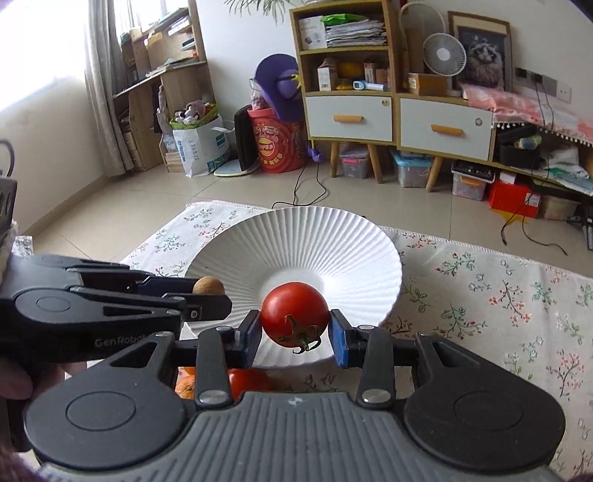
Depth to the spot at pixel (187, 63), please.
Around 129 cm.

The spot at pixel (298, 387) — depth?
Its depth is about 20 cm.

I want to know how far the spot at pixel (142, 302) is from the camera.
The camera is 12 cm from the spot at pixel (142, 302).

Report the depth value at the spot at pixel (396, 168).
It's roughly 111 cm from the lens.

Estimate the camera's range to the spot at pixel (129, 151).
The spot at pixel (129, 151) sits about 182 cm away.

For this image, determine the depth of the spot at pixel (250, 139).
132 cm from the camera.

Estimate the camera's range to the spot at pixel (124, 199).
The spot at pixel (124, 199) sits about 153 cm away.

